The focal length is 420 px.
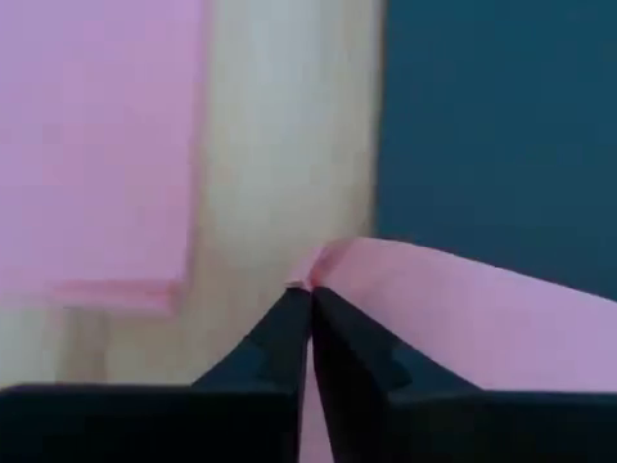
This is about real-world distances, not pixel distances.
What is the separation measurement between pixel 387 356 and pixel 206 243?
91 millimetres

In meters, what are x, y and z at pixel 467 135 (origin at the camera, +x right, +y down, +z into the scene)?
(0.058, -0.035, 0.159)

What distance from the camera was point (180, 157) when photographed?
144 millimetres

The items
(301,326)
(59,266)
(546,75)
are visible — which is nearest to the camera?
(301,326)

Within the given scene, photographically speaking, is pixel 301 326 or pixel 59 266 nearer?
pixel 301 326

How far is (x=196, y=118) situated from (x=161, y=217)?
3.7 cm

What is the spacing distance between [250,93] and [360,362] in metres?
0.112

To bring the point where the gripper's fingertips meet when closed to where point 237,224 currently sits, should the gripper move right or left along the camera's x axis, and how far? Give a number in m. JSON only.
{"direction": "left", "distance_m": 0.026}

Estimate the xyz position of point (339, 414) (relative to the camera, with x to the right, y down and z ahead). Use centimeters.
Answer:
(0.6, 3.5, 7.9)

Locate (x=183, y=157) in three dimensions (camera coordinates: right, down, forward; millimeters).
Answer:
(-45, -26, 145)

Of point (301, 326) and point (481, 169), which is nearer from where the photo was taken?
point (301, 326)

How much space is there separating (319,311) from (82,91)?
0.386 ft

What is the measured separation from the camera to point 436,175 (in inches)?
6.17

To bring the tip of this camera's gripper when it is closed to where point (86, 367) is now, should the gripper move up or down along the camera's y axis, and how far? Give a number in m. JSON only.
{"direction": "down", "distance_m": 0.026}

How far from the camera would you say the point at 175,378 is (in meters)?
0.139

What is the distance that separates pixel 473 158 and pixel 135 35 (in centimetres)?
13.1

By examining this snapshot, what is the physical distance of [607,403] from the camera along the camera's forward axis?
3.7 centimetres

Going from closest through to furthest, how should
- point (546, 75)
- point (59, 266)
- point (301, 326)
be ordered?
1. point (301, 326)
2. point (59, 266)
3. point (546, 75)

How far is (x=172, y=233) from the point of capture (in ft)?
0.467

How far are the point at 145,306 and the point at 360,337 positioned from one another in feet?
0.300

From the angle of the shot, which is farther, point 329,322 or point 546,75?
point 546,75

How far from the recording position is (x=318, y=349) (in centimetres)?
9.3

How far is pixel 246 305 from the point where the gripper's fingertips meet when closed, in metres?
0.041

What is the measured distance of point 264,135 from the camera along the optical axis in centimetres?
14.9

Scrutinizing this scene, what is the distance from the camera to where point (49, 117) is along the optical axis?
13.9 cm

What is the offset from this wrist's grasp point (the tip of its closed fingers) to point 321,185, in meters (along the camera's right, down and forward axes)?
(0.004, -0.037, 0.041)

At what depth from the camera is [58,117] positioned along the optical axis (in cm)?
13.9
